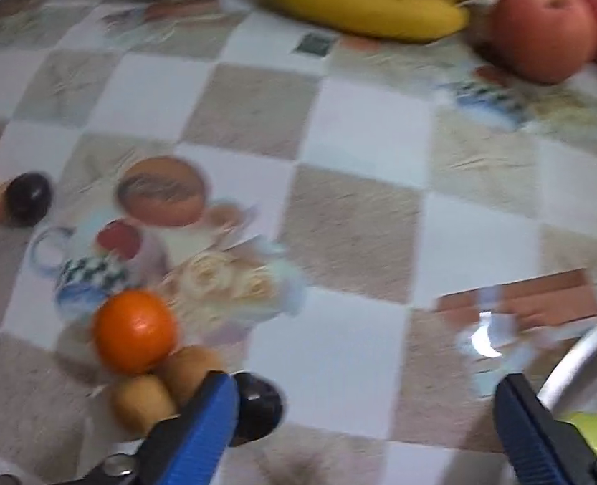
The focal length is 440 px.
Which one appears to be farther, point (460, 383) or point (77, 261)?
point (77, 261)

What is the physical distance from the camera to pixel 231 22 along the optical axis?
0.269 meters

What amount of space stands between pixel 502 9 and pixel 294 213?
18.8 cm

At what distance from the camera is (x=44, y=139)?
0.231 m

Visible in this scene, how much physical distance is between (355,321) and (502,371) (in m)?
0.072

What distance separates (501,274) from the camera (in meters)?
0.197

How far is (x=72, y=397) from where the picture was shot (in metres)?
0.175

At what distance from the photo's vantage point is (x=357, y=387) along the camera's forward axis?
0.584 feet

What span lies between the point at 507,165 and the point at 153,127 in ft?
0.651

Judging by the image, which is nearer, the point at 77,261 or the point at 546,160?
the point at 77,261

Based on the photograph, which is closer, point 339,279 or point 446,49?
point 339,279

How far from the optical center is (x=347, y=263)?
0.656 feet

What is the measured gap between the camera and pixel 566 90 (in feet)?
0.825

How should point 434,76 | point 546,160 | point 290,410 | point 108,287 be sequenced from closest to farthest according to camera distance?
point 290,410 < point 108,287 < point 546,160 < point 434,76

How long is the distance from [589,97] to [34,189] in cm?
35.2

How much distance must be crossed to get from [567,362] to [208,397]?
0.461ft

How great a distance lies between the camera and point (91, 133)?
232 millimetres

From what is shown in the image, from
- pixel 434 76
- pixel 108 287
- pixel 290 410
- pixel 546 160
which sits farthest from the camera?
pixel 434 76

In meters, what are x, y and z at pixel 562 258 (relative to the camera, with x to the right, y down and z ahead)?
(0.137, 0.007, 0.200)

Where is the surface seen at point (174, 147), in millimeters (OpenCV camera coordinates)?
(-67, -51, 226)

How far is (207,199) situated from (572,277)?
7.51 inches

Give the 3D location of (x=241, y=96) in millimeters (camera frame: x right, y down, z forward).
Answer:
(-34, -82, 239)

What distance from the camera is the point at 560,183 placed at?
0.218m
